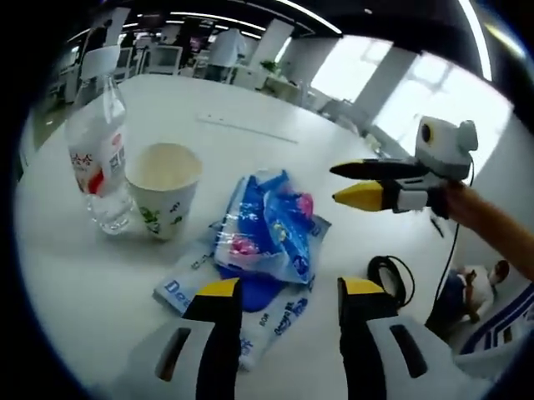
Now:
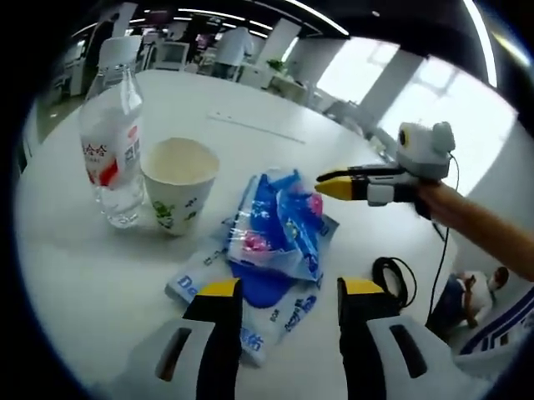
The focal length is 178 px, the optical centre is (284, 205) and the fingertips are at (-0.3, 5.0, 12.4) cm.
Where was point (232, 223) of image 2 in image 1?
[219, 227]
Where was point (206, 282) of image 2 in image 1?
[195, 285]
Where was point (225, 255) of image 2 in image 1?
[213, 259]
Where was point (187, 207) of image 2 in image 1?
[172, 212]
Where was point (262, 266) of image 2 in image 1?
[249, 269]
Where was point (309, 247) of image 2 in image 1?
[299, 248]
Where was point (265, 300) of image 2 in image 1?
[254, 304]
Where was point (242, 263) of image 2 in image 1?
[229, 267]
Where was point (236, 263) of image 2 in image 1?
[223, 267]
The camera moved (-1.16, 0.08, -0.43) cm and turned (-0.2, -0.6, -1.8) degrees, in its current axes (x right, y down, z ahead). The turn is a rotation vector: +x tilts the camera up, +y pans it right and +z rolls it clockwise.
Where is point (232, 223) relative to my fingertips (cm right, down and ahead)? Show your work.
In image 1: (219, 227)
Lens distortion: small
Without the rotation = (219, 227) rotated by (0.2, 0.6, 1.8) degrees = (220, 224)
Disparity in x = 220 − 232 = -12 px
Pixels from centre = 220 − 284 = -64 px
Depth = (focal length × move right − pixels from centre × move ahead) ÷ disparity = (178 × (-1.16) − (-64) × (-0.43)) ÷ (-12) = (-206.48 − 27.52) ÷ (-12) = -234 ÷ (-12) = 19.5 cm
Right of the camera ≈ -5.9 cm
Down from the camera ≈ 2.1 cm
Offset = (right, down, depth) − fingertips = (-5.9, 2.1, 19.5) − (-0.3, 5.0, 12.4) = (-5.6, -2.9, 7.1) cm
Between the fingers? no
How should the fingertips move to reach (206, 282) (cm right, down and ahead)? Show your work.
In image 1: (195, 285)
Lens distortion: too large to triangulate
Depth by eye ≈ 13.5 cm
Right of the camera ≈ -6.9 cm
Down from the camera ≈ 6.8 cm
Offset = (right, down, depth) − fingertips = (-6.9, 6.8, 13.5) − (-0.3, 5.0, 12.4) = (-6.6, 1.8, 1.1) cm
Between the fingers? no
